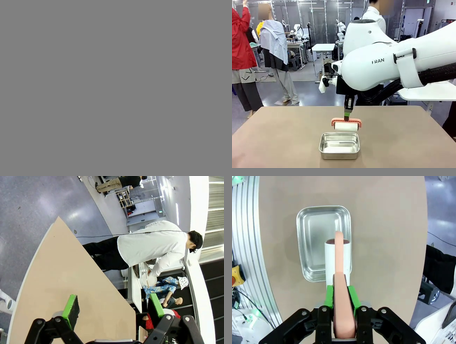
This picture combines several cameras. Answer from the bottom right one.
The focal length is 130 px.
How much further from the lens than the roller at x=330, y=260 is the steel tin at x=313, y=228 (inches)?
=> 5.8 inches
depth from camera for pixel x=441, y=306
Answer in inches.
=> 68.6 inches
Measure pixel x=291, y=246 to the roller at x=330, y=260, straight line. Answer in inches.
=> 7.8 inches
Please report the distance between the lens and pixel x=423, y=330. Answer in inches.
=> 27.5 inches
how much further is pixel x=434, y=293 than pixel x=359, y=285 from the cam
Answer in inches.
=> 32.7 inches
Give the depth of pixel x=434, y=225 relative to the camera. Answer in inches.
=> 56.6 inches
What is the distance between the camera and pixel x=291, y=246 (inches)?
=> 13.0 inches
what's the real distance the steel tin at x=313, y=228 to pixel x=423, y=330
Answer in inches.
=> 37.7 inches
